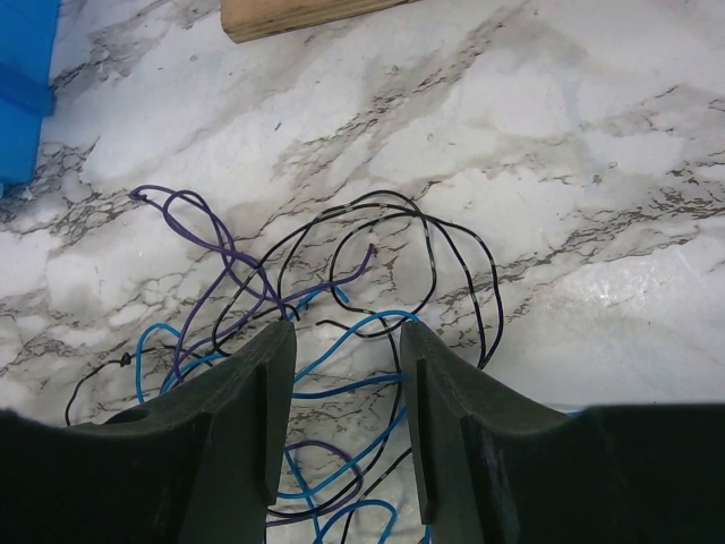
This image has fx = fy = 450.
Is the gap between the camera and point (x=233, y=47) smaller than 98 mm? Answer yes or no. No
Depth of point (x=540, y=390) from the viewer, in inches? Approximately 6.6 in
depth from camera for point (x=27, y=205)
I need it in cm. Approximately 26.0 cm
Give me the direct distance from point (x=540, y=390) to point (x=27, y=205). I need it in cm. Approximately 29.5 cm
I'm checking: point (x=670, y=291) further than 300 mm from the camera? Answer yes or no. No
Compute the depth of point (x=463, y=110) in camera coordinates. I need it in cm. Approximately 19.3 cm
